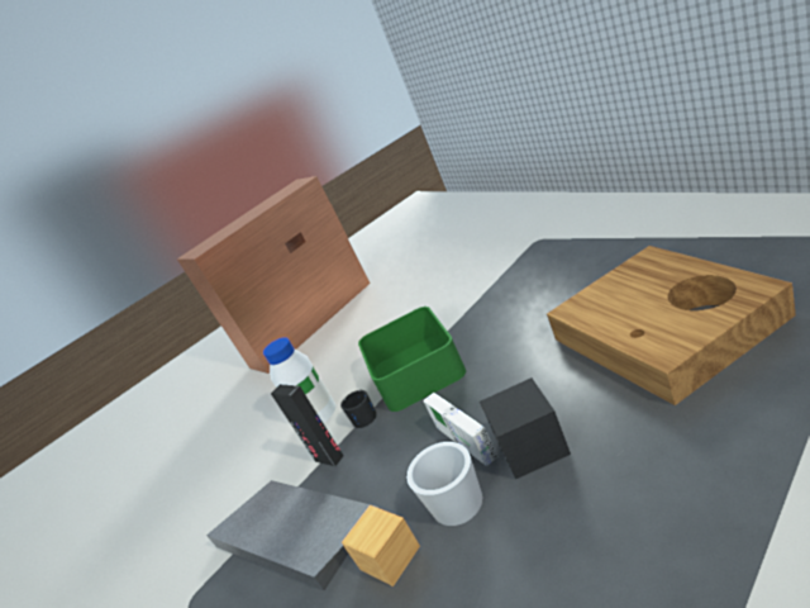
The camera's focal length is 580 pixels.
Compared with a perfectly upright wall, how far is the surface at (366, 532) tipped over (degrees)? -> 90
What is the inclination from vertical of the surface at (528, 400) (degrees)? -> 90
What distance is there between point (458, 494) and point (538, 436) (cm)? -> 7.5
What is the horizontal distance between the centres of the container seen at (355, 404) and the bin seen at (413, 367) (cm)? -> 8.0
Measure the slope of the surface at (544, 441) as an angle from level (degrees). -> 90
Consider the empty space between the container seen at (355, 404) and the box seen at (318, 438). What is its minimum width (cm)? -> 3.5
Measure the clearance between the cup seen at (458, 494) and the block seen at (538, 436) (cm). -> 2.4
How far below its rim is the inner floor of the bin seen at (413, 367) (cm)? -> 4.1
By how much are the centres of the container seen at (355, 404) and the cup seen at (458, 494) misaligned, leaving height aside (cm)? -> 17.1
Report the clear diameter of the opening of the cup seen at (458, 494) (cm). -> 4.4
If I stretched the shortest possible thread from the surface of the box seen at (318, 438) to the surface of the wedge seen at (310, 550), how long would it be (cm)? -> 3.0
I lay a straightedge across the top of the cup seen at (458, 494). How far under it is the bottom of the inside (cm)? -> 3.6
